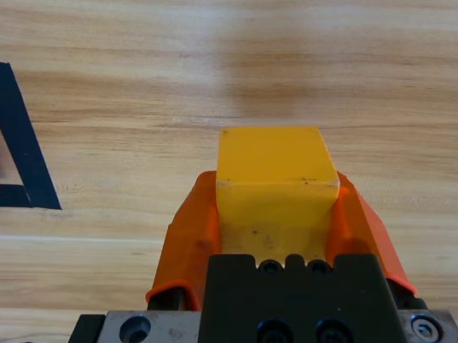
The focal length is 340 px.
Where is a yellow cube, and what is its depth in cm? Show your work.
Location: (278, 182)
Edges: (217, 194), (337, 194)
Size in pixels = 337 - 217 = 120 px
Actual size ≈ 4.2 cm
Depth = focal length × actual size / size in pixels = 340 × 4.2 / 120 = 11.9 cm
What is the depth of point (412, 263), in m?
0.26
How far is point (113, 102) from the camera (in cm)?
18.8
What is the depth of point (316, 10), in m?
0.16
